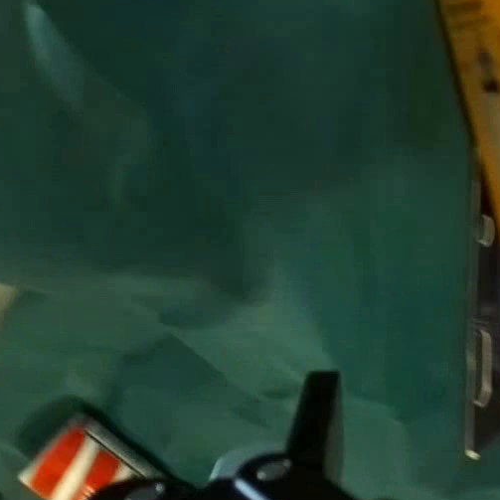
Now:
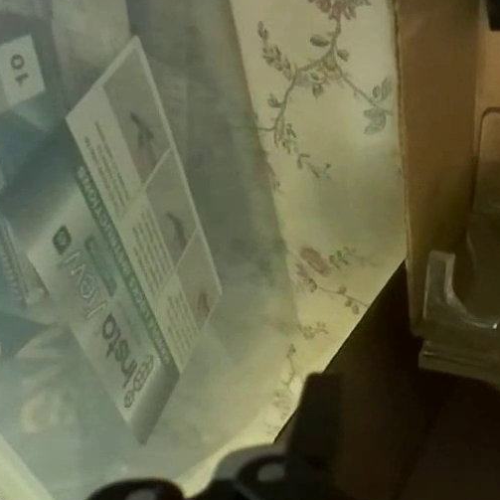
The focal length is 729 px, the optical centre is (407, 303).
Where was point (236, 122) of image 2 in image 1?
out of view
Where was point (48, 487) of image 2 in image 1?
out of view
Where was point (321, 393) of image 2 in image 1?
on the gripper
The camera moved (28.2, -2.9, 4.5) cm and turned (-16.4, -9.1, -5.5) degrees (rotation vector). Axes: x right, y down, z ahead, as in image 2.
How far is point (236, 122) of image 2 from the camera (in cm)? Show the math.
Same point in image 1: out of view, so can't triangulate
Depth ≈ 40.2 cm
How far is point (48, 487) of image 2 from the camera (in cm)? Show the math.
Same point in image 1: out of view, so can't triangulate
Depth ≈ 27.1 cm
